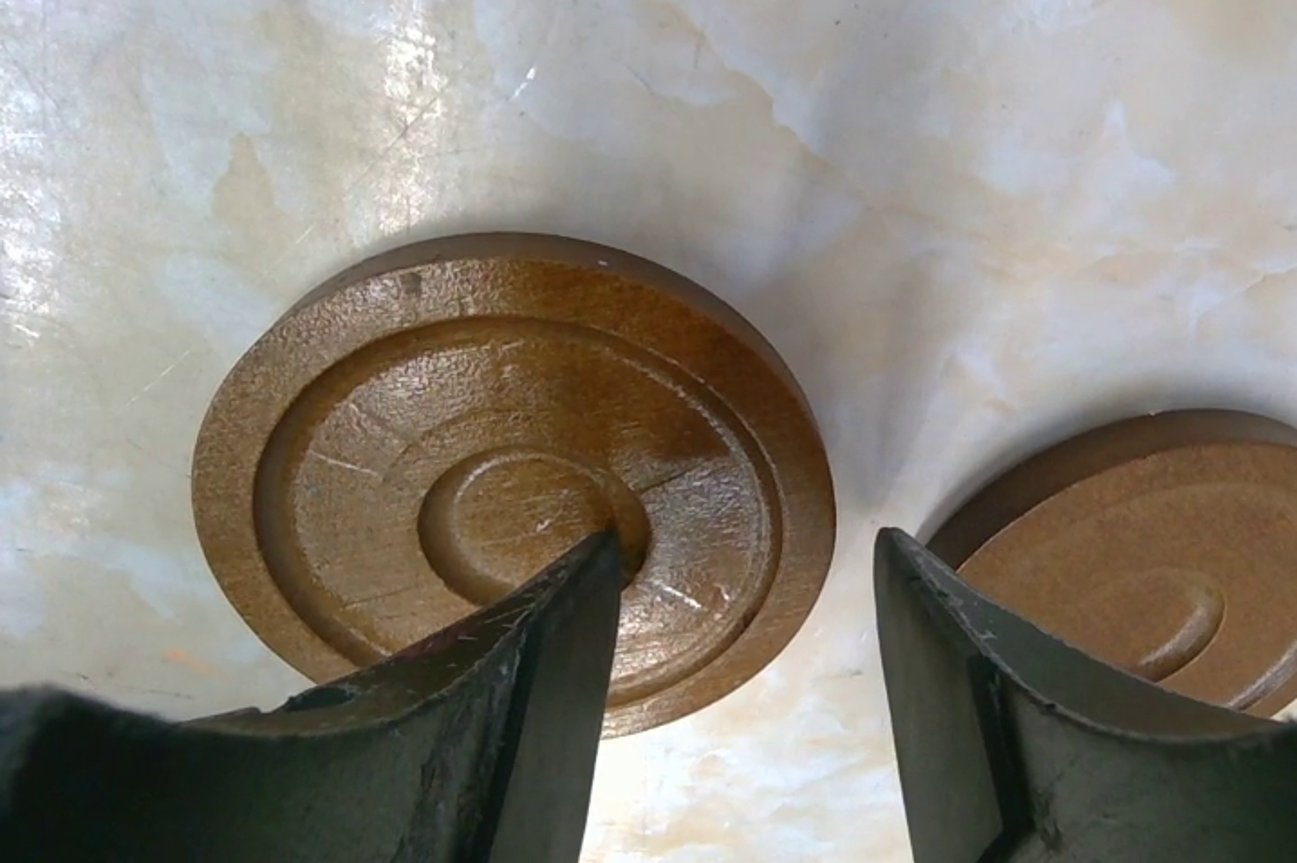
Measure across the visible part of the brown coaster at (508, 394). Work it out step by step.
Physical size ≈ 10.7 cm
Opposite edges: (206, 415), (833, 532)
Size in the image = sqrt((833 - 206)^2 + (532 - 415)^2) = 638 px
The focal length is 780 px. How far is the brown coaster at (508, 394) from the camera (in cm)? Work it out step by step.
Depth = focal length * physical size / size in the image = 780 * 10.7 / 638 = 13.1 cm
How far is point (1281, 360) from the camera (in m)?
0.150
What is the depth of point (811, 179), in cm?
12.1
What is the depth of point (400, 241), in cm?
11.9
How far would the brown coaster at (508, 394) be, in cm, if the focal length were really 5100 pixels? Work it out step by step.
Depth = focal length * physical size / size in the image = 5100 * 10.7 / 638 = 85.5 cm
